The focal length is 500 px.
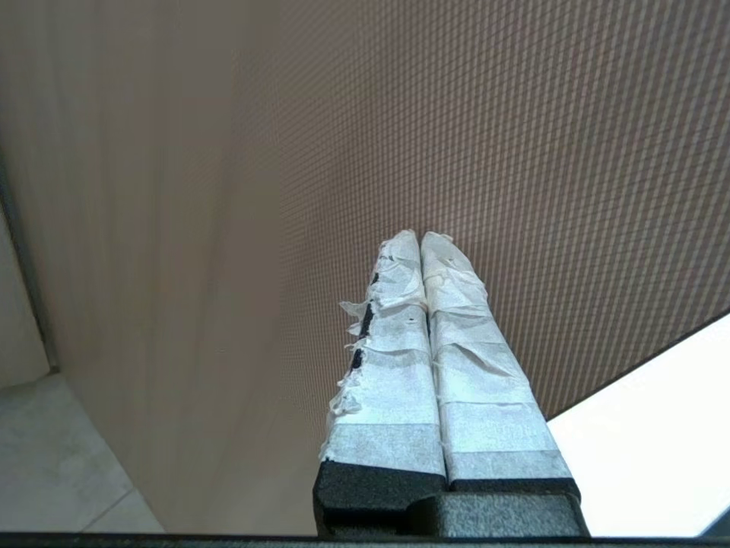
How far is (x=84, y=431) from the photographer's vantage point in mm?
752

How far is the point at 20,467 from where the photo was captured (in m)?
0.69

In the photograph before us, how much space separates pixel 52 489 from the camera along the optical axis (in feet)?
2.27

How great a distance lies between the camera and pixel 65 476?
27.82 inches

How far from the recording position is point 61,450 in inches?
28.53

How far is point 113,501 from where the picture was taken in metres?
0.71

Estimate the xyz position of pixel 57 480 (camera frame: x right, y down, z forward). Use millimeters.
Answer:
(-436, 294, 701)

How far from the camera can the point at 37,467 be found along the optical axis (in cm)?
70.2

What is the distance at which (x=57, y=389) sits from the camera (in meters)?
0.78

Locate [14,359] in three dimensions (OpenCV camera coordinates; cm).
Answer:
(-46.8, 11.5, 66.4)

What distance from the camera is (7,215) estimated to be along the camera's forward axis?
0.50 metres
